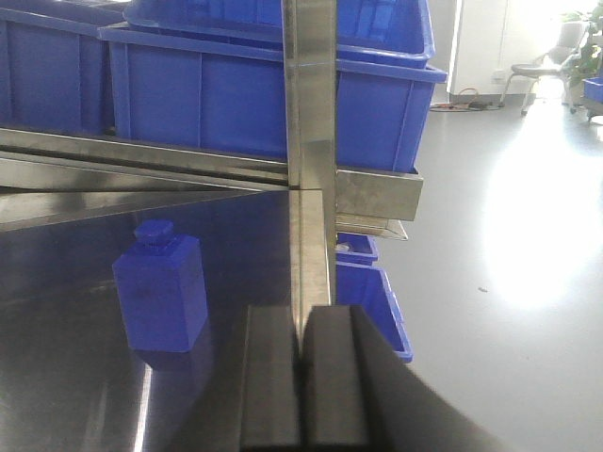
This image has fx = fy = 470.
From where the picture was taken, point (222, 388) is about 0.085 meters away.
Relative to the camera, point (571, 184) sits at a depth of 2.420 meters.
The estimated depth of point (349, 149) from the camera is 0.659 meters.
